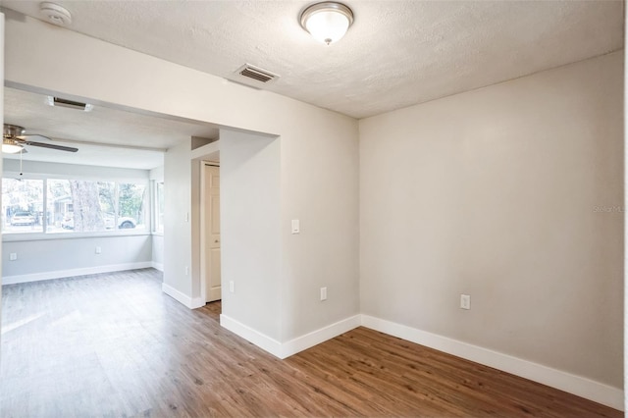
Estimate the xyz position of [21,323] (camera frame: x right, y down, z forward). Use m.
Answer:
(-3.53, 1.38, 3.89)

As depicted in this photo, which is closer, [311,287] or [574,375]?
[574,375]

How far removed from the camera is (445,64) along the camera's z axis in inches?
93.0

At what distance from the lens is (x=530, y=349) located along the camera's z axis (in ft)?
8.39

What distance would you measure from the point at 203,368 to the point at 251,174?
1831mm

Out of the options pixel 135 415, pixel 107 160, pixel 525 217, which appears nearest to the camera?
pixel 135 415

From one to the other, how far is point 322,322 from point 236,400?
1.24 meters

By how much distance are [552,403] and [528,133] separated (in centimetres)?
197

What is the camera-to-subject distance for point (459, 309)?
2.95 m

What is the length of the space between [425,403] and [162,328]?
2.93 metres

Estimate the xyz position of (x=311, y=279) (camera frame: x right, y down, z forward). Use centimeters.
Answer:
(-2, 71, 325)

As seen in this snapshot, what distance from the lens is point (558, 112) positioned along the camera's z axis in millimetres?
2426

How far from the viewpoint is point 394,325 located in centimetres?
343

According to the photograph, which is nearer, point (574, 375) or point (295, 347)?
point (574, 375)

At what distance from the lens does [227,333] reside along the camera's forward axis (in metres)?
3.54

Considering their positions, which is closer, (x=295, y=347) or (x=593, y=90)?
(x=593, y=90)

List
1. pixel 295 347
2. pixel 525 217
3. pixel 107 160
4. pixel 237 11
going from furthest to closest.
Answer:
pixel 107 160
pixel 295 347
pixel 525 217
pixel 237 11

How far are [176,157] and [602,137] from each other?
5.05 metres

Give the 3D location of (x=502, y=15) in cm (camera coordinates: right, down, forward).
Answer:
(105, -107, 179)

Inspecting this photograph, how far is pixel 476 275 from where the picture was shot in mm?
2846

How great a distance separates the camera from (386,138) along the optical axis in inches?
138

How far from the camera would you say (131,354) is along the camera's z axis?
3.04m

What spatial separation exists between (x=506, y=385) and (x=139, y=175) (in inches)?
312
